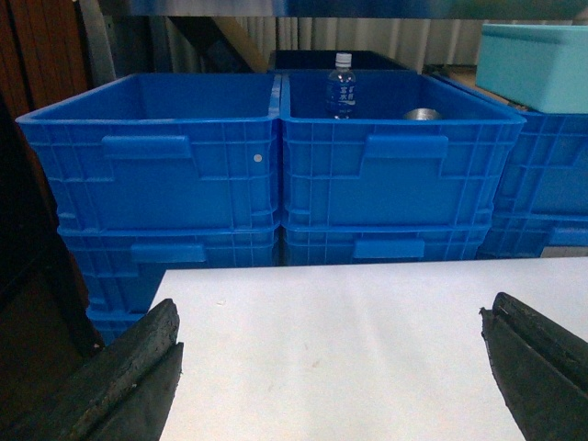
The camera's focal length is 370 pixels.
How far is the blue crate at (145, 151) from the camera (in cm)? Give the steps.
Physical size ≈ 29.2 cm
Edges: (37, 154), (276, 149)
Size in the image = √((276 − 37)² + (154 − 149)²) = 239 px
Distance from the camera = focal length × physical size / size in the image = 370 × 29.2 / 239 = 45.2 cm
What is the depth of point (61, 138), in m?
0.439
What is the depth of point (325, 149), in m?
0.472
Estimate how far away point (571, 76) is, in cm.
47.0
